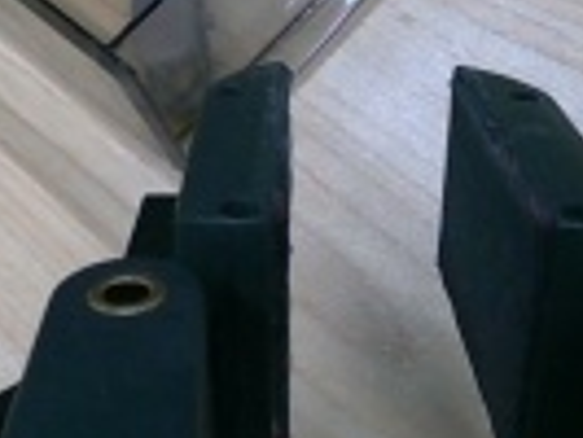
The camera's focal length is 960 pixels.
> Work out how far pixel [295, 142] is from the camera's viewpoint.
5.6 inches
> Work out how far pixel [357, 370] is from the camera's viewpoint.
5.0 inches
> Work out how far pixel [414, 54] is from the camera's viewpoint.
5.7 inches
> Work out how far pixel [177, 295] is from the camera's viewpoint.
2.8 inches
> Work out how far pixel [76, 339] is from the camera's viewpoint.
2.6 inches
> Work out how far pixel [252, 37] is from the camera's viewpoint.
5.6 inches
